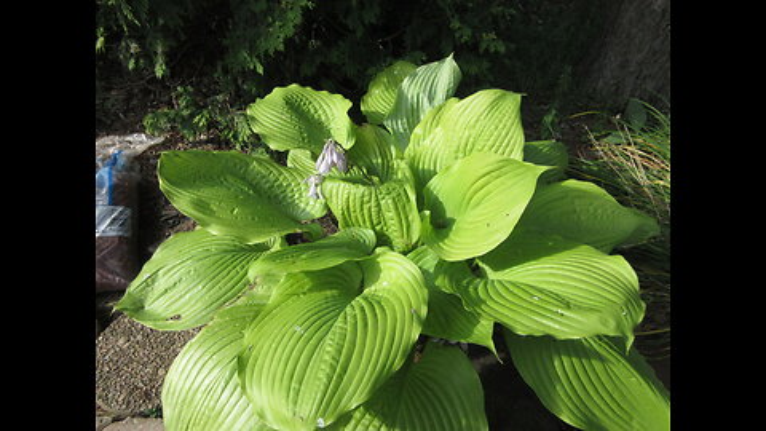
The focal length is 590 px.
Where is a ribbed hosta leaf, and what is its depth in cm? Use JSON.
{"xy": [551, 288], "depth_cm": 82.8}
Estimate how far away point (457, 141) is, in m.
1.059
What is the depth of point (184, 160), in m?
0.982
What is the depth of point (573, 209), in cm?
102.6
